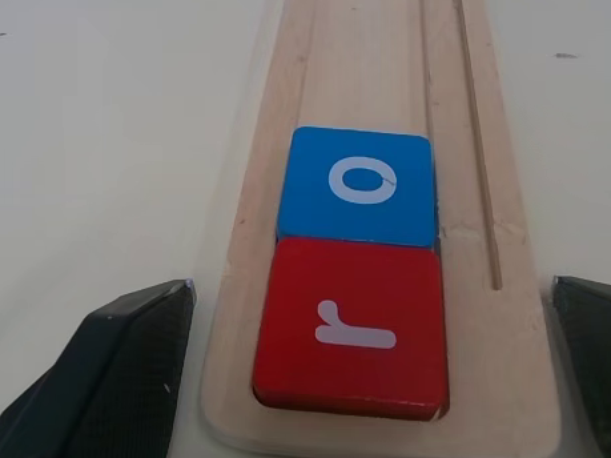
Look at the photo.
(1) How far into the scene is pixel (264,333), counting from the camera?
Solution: 86 millimetres.
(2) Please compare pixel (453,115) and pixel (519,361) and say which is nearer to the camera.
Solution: Pixel (519,361).
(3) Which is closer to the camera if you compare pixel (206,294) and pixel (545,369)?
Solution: Pixel (545,369).
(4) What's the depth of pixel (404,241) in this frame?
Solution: 97 millimetres.
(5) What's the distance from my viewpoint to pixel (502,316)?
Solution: 95 millimetres.
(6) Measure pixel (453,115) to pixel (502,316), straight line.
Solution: 58 millimetres.
